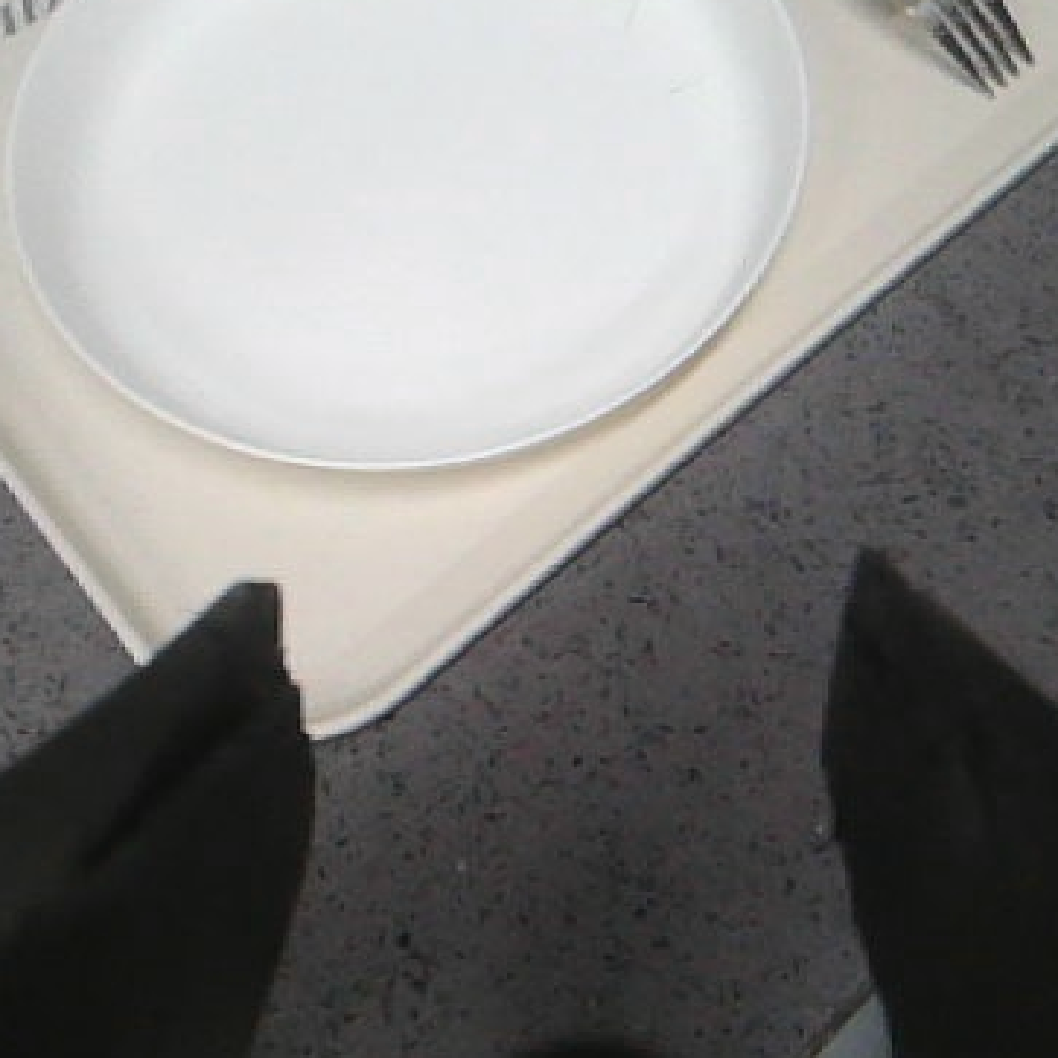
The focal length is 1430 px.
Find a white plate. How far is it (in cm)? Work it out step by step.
Pixel: (406, 147)
Endpoints: (10, 145), (805, 145)
Apparent size = 805 - 10 = 795 px
Real size ≈ 18.3 cm
Depth = focal length · real size / apparent size = 1430 · 18.3 / 795 = 32.9 cm
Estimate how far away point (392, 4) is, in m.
0.368
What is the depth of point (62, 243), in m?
0.326
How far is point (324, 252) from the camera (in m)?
0.334
